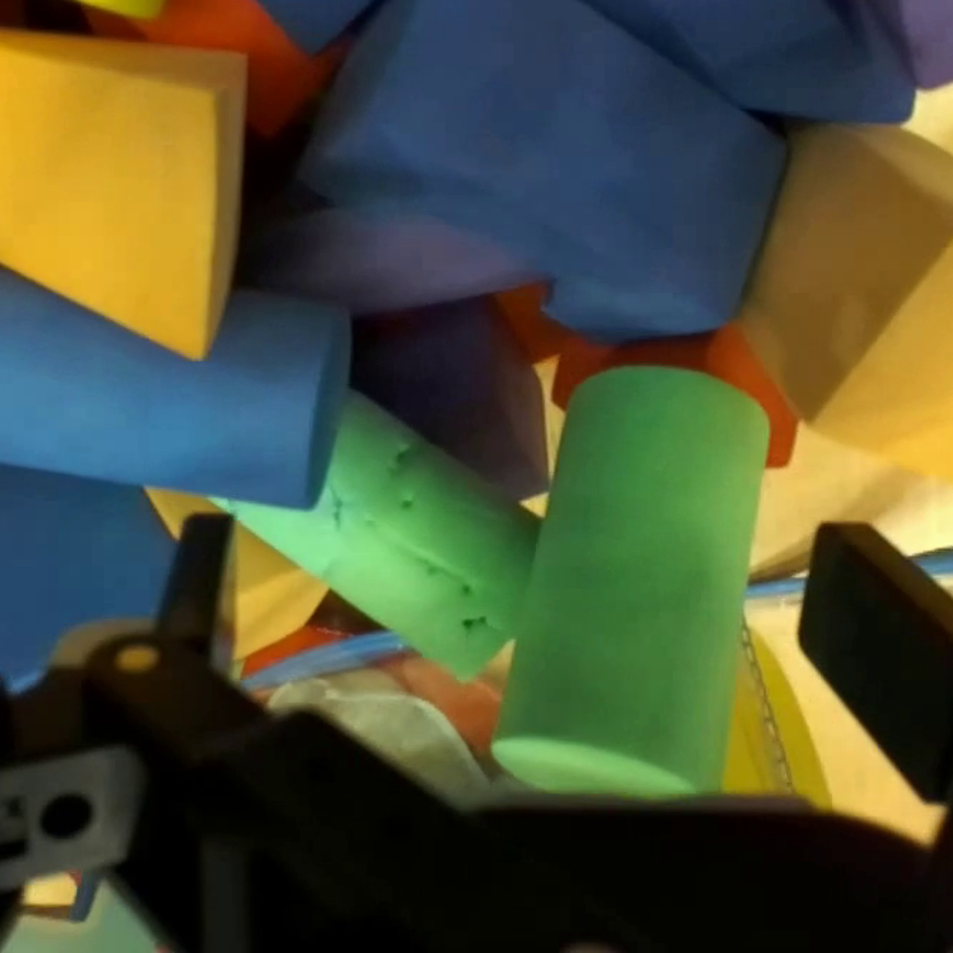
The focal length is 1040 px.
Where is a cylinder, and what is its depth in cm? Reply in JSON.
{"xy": [612, 727], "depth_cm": 16.2}
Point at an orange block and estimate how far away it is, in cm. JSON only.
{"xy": [214, 19], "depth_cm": 19.8}
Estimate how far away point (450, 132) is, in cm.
16.7
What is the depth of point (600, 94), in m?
0.18
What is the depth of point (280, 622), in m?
0.25
